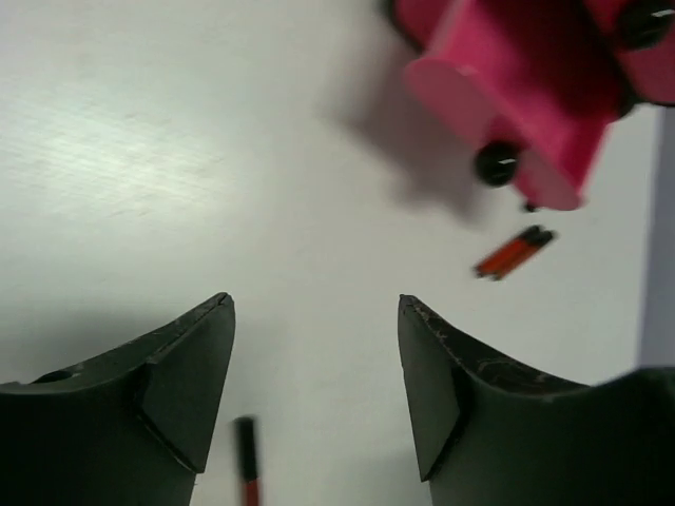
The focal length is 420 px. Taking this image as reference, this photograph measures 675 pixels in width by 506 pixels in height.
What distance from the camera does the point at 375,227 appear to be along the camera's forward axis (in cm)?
33.0

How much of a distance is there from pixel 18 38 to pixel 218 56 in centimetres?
10.2

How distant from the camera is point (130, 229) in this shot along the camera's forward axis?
23.4 centimetres

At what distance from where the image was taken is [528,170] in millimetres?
290

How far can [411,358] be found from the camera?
0.123 meters

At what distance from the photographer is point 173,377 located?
0.094 metres

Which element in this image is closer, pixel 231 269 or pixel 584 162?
pixel 231 269

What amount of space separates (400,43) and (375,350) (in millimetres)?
251

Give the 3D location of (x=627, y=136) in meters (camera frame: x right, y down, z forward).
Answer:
(0.409, -0.166, 0.563)

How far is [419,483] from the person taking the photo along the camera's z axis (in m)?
0.366

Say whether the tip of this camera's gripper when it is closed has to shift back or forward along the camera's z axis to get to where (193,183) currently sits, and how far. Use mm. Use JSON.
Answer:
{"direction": "forward", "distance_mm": 102}

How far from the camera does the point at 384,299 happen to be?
0.337 metres

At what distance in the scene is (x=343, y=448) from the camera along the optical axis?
320 millimetres

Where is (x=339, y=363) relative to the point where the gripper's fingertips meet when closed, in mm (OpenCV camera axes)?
(13, 64, 165)

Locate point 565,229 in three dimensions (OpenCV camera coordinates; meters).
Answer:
(0.279, -0.033, 0.485)

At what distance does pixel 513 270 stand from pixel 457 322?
3.48 inches

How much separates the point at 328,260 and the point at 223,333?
17.6 cm

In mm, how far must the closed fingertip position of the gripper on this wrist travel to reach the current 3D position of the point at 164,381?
68

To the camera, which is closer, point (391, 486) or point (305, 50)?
point (305, 50)

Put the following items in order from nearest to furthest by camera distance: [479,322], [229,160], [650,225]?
[229,160] → [479,322] → [650,225]

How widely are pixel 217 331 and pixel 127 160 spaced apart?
0.150 m

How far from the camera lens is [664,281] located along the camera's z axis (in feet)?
2.057

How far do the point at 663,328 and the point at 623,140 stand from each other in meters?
0.294

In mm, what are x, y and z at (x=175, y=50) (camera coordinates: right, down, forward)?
(-91, -123, 243)

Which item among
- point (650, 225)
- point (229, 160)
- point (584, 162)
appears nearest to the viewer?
point (229, 160)

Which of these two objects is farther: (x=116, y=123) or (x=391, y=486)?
(x=391, y=486)

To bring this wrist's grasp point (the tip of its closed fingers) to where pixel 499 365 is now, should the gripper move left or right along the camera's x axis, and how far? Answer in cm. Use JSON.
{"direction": "right", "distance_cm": 4.0}
